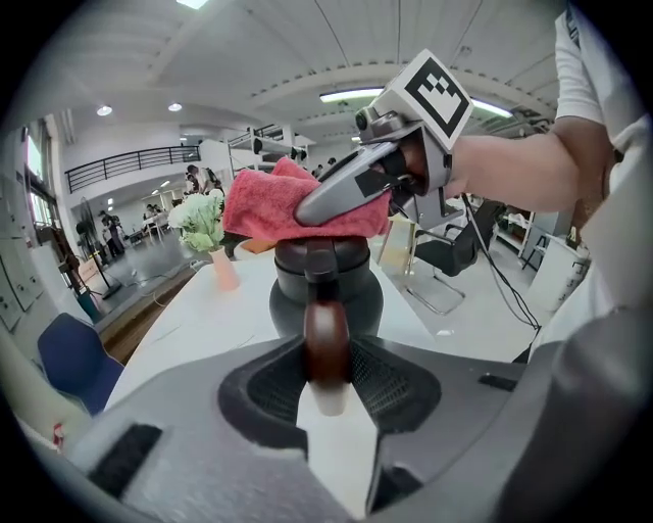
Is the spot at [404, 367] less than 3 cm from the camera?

No

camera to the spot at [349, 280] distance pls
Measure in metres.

Approximately 0.126 m

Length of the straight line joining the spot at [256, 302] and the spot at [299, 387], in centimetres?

Approximately 34.2 cm

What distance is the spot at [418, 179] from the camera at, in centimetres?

Approximately 12.9 cm

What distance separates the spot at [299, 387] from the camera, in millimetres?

Approximately 81 mm

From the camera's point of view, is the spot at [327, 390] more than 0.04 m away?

Yes

